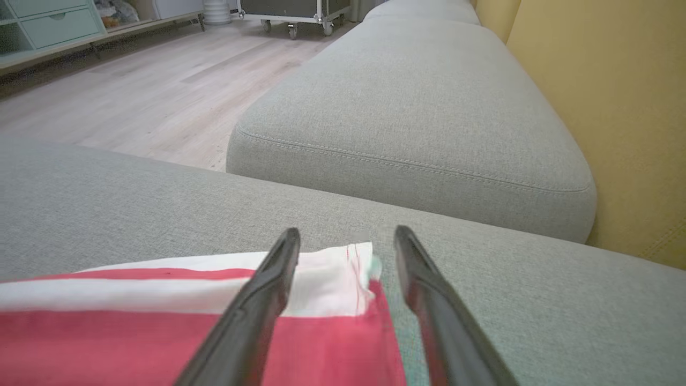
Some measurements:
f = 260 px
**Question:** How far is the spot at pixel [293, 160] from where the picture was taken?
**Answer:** about 38.2 centimeters

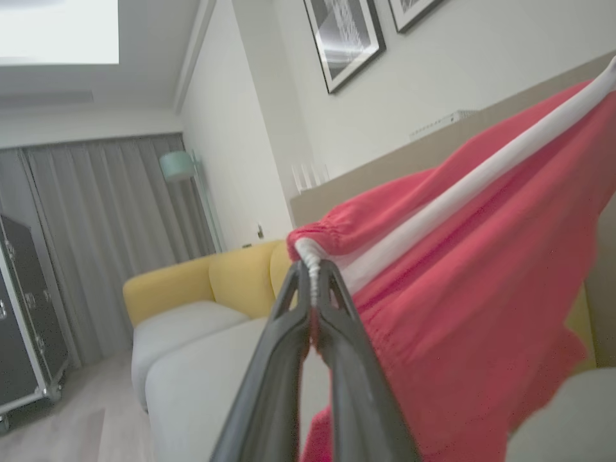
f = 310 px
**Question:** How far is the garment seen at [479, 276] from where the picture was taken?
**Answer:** about 12.3 centimeters

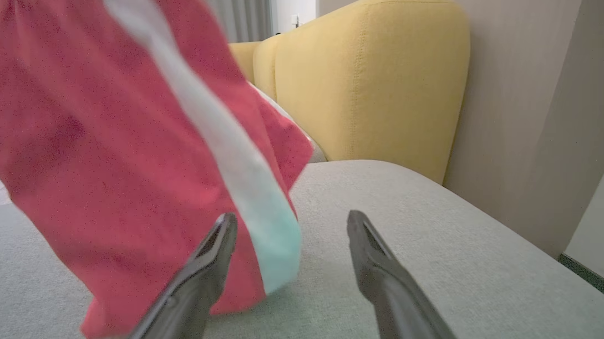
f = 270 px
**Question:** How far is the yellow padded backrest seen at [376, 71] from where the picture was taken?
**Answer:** about 62.6 centimeters

